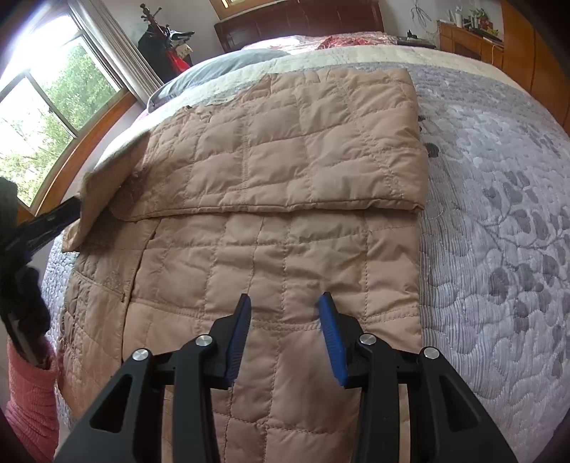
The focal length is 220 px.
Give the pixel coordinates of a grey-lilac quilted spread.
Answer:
(498, 220)

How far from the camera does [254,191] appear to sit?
6.32 inches

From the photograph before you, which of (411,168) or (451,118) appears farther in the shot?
(451,118)

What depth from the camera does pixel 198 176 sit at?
186 millimetres

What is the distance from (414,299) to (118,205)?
1.118ft

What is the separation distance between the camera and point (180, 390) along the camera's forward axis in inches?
1.97

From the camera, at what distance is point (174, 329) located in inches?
5.39

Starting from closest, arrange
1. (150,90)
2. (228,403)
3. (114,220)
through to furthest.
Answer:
1. (228,403)
2. (114,220)
3. (150,90)

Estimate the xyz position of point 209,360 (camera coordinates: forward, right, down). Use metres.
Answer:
(0.068, -0.028, 0.044)

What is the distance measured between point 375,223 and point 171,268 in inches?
6.18

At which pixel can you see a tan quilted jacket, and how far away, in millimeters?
(277, 170), 161 millimeters

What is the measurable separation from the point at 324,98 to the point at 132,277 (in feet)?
0.841

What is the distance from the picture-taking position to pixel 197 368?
61mm

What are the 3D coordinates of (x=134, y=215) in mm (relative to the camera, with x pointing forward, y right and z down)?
(214, -182, -32)

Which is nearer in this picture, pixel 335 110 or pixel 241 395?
pixel 241 395

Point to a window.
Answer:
(43, 107)

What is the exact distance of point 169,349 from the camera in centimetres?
13.1

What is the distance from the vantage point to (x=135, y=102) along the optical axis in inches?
49.36

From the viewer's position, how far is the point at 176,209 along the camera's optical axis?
0.183 metres

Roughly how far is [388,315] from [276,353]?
66mm
